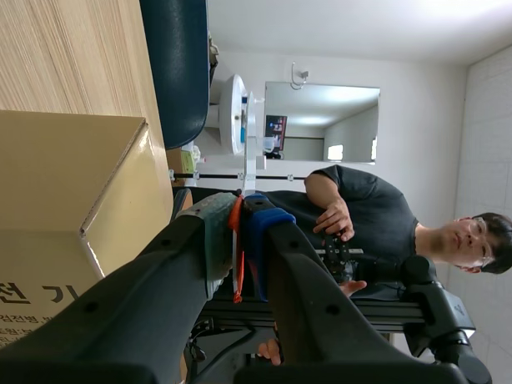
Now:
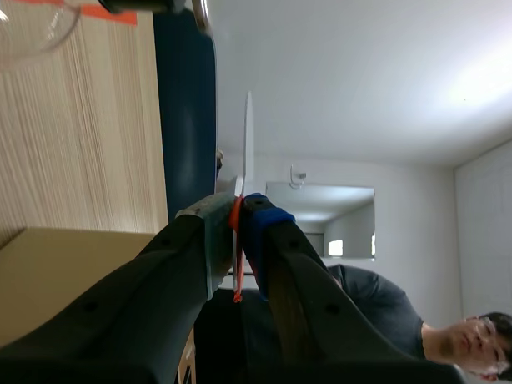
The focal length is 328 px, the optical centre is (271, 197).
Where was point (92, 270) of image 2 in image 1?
[61, 156]
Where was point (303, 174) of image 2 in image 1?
[306, 73]
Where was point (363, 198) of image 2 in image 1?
[368, 100]
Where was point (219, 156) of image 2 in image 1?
[214, 52]
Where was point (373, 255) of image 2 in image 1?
[373, 159]
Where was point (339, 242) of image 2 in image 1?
[340, 147]
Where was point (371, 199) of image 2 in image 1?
[376, 100]
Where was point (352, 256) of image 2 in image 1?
[351, 160]
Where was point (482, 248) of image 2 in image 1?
[484, 152]
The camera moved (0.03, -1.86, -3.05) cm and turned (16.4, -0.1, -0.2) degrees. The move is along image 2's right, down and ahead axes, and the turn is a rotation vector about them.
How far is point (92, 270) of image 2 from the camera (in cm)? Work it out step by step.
In image 1: (61, 156)
Lens distortion: small
Corrected for the turn = (61, 156) rotated by (-16.4, 0.1, 0.2) degrees = (61, 250)
Parallax in x = 61 - 92 = -31 px
Pixels from centre = 61 - 271 = -210 px
Depth = (focal length * move right - pixels from centre * move ahead) / parallax = (328 * 0.03 - (-210) * (-3.05)) / (-31) = (9.84 - 640.5) / (-31) = -630.66 / (-31) = 20.3 cm
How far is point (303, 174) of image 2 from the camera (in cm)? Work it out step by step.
In image 1: (306, 73)
Lens distortion: small
Corrected for the turn = (306, 73) rotated by (-16.4, 0.1, 0.2) degrees = (305, 172)
Parallax in x = 305 - 303 = 2 px, too small to triangulate
Depth ~ 283.3 cm
